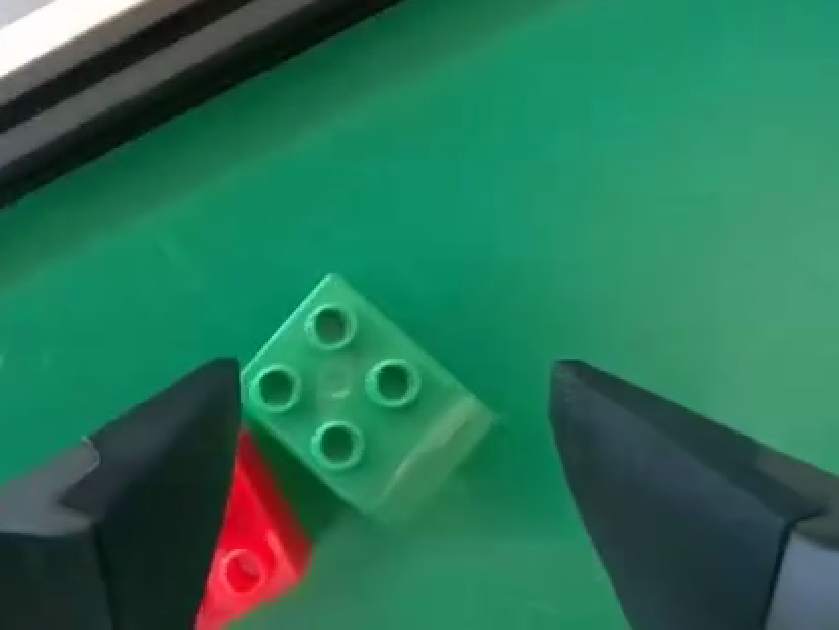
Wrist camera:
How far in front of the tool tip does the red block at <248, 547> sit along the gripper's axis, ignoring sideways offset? Close to 0.007 meters.
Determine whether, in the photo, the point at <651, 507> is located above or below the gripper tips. The point at <651, 507> appears below the gripper tips in the photo.
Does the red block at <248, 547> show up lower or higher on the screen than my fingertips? In the picture, the red block at <248, 547> appears lower than the fingertips.
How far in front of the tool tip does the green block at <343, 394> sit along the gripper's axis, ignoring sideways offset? Close to 0.018 meters.
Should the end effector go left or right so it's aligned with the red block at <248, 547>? Looks like left.
